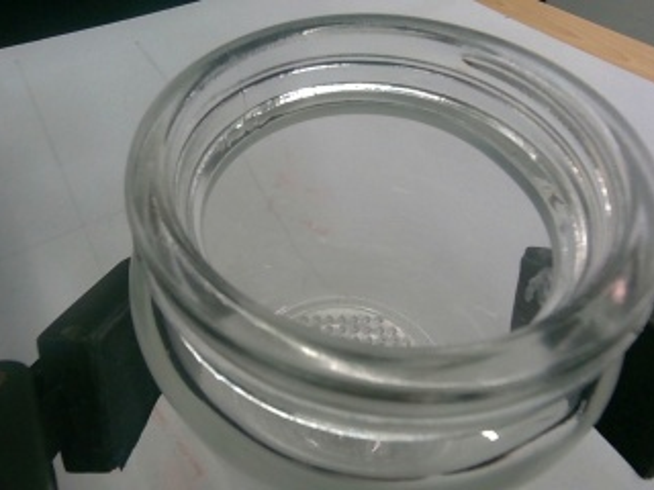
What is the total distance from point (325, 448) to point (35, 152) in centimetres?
30.5

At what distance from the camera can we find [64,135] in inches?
11.66

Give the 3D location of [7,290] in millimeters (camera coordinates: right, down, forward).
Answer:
(-159, 23, 215)

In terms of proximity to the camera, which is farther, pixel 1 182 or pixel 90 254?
pixel 1 182

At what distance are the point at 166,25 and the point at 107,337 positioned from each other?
1.346ft

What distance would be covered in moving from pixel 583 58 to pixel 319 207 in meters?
0.27

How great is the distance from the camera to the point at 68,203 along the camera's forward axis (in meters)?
0.25

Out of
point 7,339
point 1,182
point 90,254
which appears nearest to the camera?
point 7,339

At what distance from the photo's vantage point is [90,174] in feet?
0.89

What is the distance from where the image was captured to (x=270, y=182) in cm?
26.0

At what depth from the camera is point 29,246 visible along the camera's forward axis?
9.18 inches

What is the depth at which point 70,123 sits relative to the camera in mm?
305

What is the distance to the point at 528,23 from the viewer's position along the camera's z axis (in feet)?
1.37

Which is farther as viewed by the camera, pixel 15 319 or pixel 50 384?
pixel 15 319

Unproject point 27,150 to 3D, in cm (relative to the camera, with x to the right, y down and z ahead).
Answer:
(-19.8, -6.3, 28.7)

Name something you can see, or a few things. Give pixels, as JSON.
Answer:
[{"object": "clear glass jar", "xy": [189, 307]}]

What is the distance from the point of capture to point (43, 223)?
244 mm

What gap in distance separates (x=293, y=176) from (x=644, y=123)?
0.782ft
